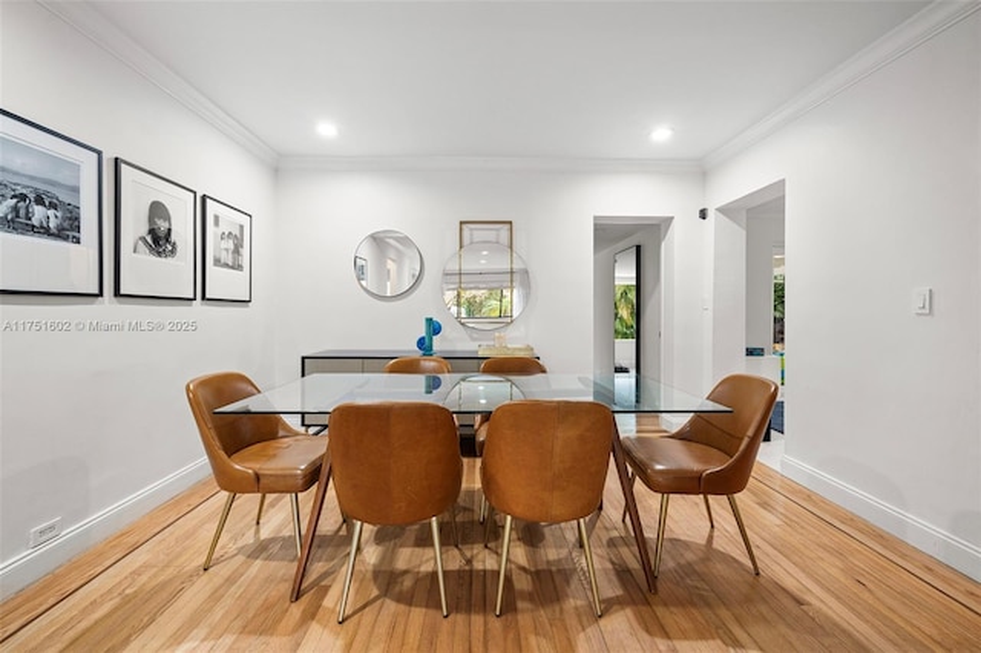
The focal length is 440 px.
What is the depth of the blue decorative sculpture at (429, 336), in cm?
376.2
